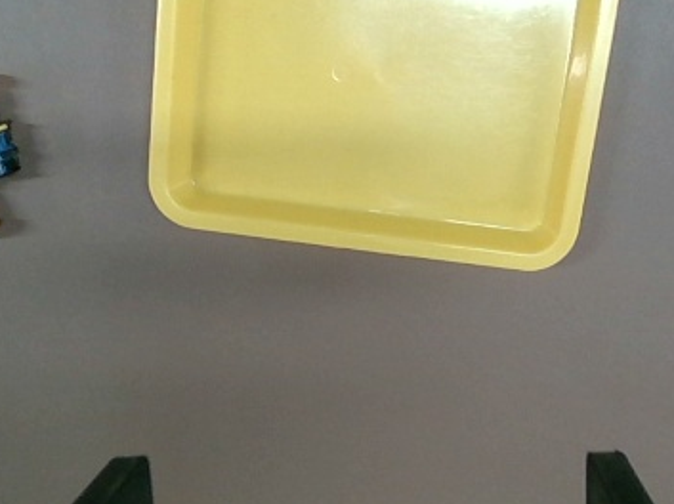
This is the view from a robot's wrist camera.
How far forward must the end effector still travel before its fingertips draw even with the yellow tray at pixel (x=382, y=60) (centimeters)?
42.2 centimeters ahead.
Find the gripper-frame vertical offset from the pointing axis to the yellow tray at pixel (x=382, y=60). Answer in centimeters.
The gripper should go 11.8 centimeters up.
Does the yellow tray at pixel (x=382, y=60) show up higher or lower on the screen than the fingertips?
In the frame, the yellow tray at pixel (x=382, y=60) appears higher than the fingertips.
